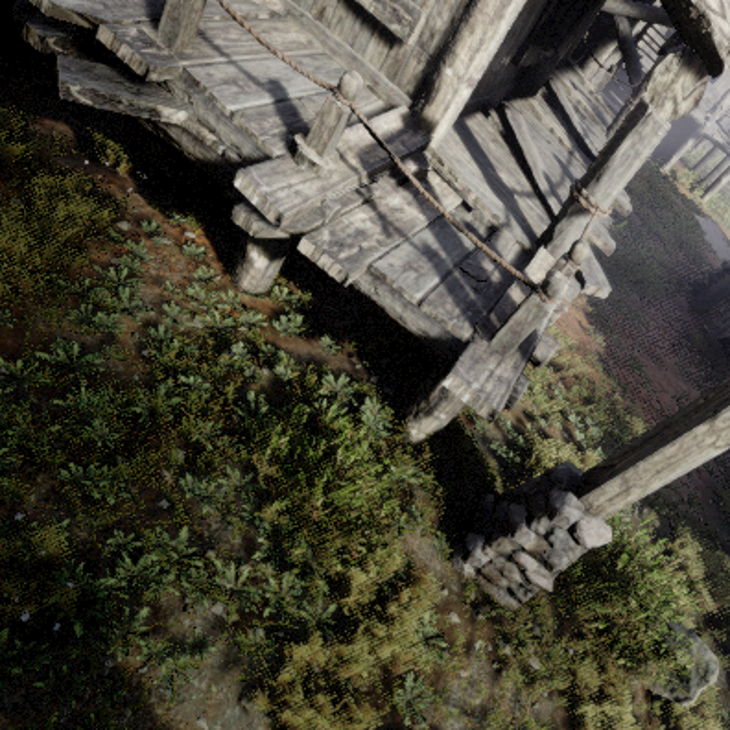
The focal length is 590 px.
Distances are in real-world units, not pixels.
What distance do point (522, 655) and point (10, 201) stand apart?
5.88m

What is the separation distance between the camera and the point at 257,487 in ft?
14.4

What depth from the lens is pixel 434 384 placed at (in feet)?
17.6

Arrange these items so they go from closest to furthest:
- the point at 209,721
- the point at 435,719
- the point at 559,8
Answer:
the point at 209,721 → the point at 435,719 → the point at 559,8

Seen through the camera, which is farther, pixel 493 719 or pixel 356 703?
pixel 493 719

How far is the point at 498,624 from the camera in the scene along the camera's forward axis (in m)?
4.81

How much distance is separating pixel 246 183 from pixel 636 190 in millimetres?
19176

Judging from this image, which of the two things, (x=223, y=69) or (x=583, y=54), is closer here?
(x=223, y=69)

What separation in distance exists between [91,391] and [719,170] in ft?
104

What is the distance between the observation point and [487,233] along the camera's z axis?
22.1ft

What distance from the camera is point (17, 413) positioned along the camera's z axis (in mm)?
3749

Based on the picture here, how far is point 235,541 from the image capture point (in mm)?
4063

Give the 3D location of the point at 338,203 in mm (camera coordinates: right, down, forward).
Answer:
(-223, -1359, 5162)

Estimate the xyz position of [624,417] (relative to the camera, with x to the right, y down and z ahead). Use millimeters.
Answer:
(3704, 777, 8317)

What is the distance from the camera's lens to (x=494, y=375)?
472cm

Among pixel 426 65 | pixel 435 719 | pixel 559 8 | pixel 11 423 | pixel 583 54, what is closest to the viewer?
pixel 11 423

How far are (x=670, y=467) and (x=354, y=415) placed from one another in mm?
2676

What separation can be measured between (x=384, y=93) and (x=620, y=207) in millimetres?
5669

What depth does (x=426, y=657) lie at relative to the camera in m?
4.33

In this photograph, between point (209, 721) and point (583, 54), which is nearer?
point (209, 721)

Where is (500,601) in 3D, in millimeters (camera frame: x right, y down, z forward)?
(1213, 2129, 5112)

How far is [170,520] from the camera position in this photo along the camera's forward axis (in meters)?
3.79

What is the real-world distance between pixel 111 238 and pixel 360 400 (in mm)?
2673
